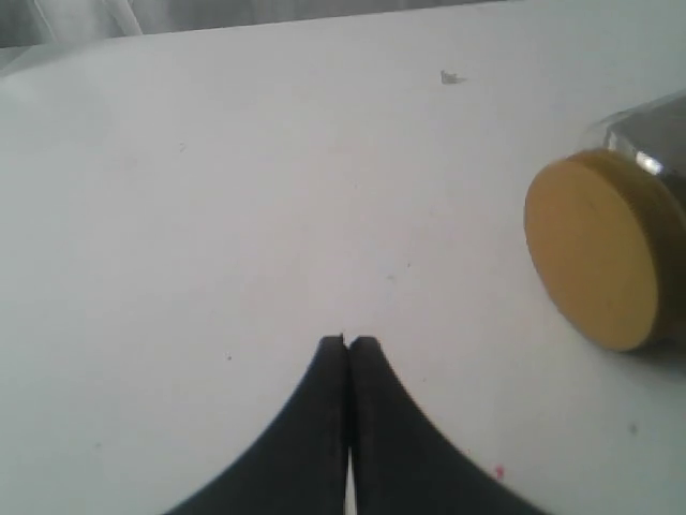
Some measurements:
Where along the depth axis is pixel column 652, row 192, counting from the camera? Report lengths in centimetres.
about 21.4 cm
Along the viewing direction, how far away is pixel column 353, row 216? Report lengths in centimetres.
about 37.0 cm
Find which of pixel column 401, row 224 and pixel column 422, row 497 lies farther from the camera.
pixel column 401, row 224
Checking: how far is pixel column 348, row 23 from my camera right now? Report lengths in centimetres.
about 66.1 cm
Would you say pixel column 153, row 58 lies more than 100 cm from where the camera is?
nope
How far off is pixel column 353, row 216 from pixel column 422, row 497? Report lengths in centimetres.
about 31.1 cm
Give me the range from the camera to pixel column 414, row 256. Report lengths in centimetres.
about 33.1 cm
